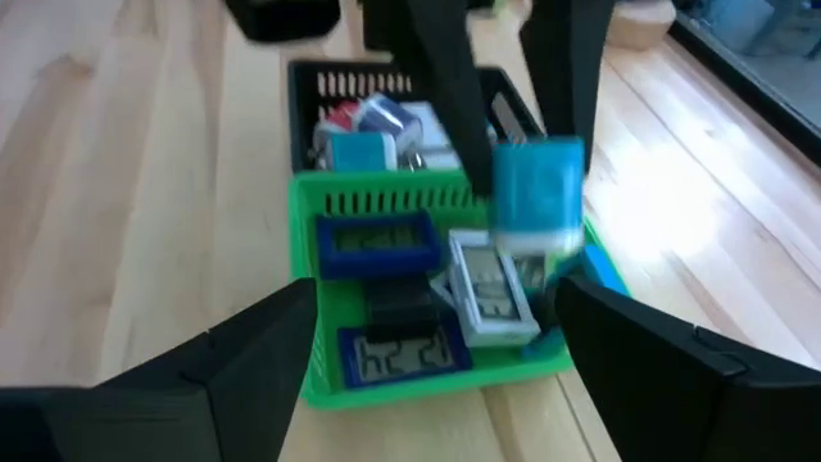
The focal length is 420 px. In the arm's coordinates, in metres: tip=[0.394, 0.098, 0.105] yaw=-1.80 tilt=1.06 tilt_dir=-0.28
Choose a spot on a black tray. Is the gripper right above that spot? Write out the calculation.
Black tray: pixel (326, 82)
Where the gripper would land: (420, 383)
Error right in the picture: about -0.061 m
Error up in the picture: about 0.200 m
Picture right, in the arm's axes = (cos(yaw), sin(yaw)) = (cos(-1.80), sin(-1.80)) = (-0.227, -0.974)
Picture up, in the arm's axes = (-sin(yaw), cos(yaw)) = (0.974, -0.227)
Move = error right * picture right + error up * picture up = -0.061 * (-0.227, -0.974) + 0.200 * (0.974, -0.227) = (0.209, 0.014) m
Goal = tip + move = (0.394, 0.098) + (0.209, 0.014) = (0.603, 0.112) m
Length of the move = sqrt(0.209^2 + 0.014^2) = 0.209 m
Lined up (within 0.02 m)? 0.209 >= 0.02, so no
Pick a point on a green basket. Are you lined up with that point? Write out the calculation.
Green basket: pixel (349, 194)
Where the gripper would land: (420, 383)
Error right in the picture: about -0.036 m
Error up in the picture: about 0.096 m
Picture right, in the arm's axes = (cos(yaw), sin(yaw)) = (cos(-1.80), sin(-1.80)) = (-0.227, -0.974)
Picture up, in the arm's axes = (-sin(yaw), cos(yaw)) = (0.974, -0.227)
Move = error right * picture right + error up * picture up = -0.036 * (-0.227, -0.974) + 0.096 * (0.974, -0.227) = (0.102, 0.013) m
Goal = tip + move = (0.394, 0.098) + (0.102, 0.013) = (0.496, 0.111) m
Length of the move = sqrt(0.102^2 + 0.013^2) = 0.103 m
Lined up (within 0.02 m)? 0.103 >= 0.02, so no
